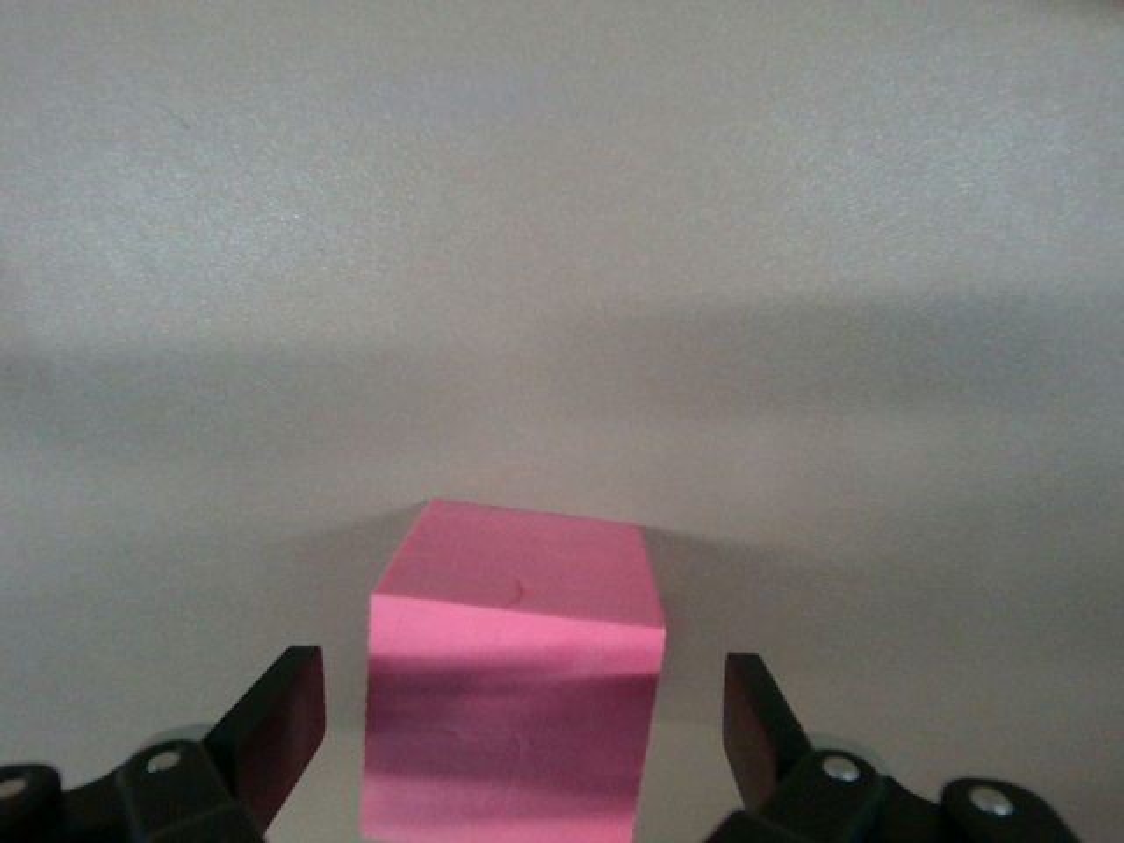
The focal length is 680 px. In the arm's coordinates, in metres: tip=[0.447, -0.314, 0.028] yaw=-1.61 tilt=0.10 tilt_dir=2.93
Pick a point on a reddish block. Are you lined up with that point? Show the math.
Reddish block: pixel (517, 641)
Spot straight below the gripper: (524, 686)
Gap right in the image ≈ 0.001 m
Gap up in the image ≈ 0.026 m
Image right, in the arm's axes = (cos(yaw), sin(yaw)) = (cos(-1.61), sin(-1.61)) = (-0.039, -0.999)
Image up, in the arm's axes = (-sin(yaw), cos(yaw)) = (0.999, -0.039)
Move = gap right × image right + gap up × image up = 0.001 × (-0.039, -0.999) + 0.026 × (0.999, -0.039) = (0.026, -0.002) m
New position = tip + move = (0.447, -0.314) + (0.026, -0.002) = (0.473, -0.316) m
Length of the move = √(0.026² + (-0.002)²) = 0.026 m
Lined up (within 0.02 m)? 0.026 ≥ 0.02, so no
